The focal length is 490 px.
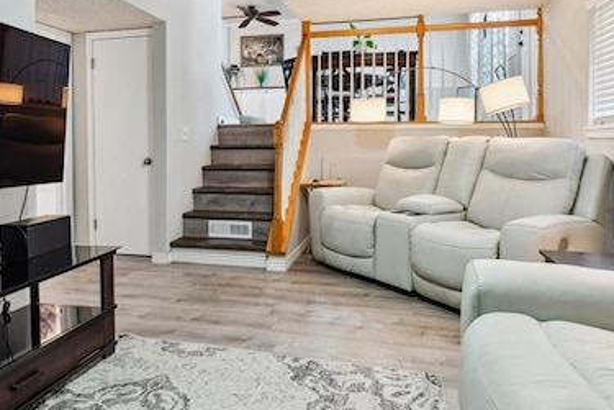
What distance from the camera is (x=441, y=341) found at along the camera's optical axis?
272 centimetres

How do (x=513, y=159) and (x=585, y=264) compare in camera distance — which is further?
(x=513, y=159)

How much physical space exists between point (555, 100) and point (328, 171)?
7.32ft

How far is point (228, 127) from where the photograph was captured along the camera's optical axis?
532 centimetres

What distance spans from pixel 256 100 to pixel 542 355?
7.08 m

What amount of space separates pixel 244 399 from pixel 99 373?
718mm

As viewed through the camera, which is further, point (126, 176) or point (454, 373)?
point (126, 176)

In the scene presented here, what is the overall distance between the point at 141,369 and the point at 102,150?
2.77m

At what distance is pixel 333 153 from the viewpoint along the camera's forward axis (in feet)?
17.1

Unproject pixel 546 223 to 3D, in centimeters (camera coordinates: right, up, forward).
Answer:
(131, -9, 281)

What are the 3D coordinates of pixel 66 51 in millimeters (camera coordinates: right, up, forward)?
(-1264, 804, 2398)

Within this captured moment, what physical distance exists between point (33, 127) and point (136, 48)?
2.32m

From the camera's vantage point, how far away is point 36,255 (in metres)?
2.11

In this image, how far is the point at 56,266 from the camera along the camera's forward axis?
2.02m

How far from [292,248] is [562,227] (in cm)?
219

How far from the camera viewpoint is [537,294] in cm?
170

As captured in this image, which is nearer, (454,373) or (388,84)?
(454,373)

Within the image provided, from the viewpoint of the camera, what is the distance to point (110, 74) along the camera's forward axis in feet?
14.3

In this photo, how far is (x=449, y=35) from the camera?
24.4 ft

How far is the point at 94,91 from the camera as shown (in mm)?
4379

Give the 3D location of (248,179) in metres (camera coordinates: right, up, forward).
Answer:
(-0.61, 0.27, 4.92)

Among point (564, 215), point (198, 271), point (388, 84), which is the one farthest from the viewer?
point (388, 84)

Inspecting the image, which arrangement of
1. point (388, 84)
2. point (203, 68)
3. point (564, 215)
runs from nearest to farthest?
point (564, 215) < point (203, 68) < point (388, 84)
